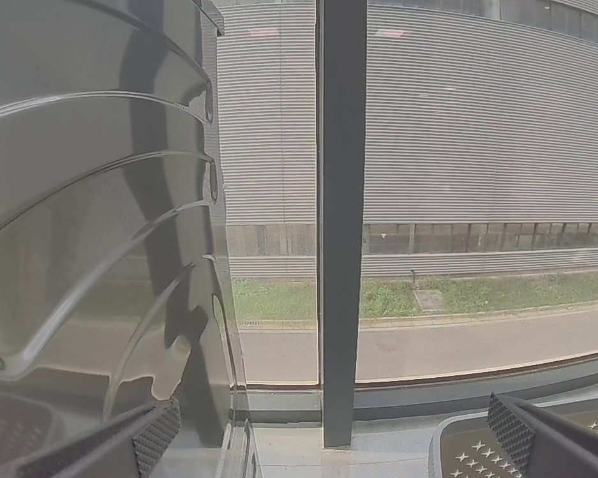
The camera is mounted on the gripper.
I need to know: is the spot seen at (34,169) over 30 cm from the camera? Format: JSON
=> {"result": false}
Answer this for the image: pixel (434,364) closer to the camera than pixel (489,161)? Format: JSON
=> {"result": false}
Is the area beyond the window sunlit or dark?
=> Sunlit
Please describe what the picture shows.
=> Two gripper fingers are visible at the bottom edge in front of a window, with a shiny dark ridged surface on the left and a building with horizontal cladding beyond a paved path outside.
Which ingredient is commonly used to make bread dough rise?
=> Yeast
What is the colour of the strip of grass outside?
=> Green
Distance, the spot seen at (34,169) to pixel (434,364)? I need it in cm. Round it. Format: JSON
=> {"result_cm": 91}
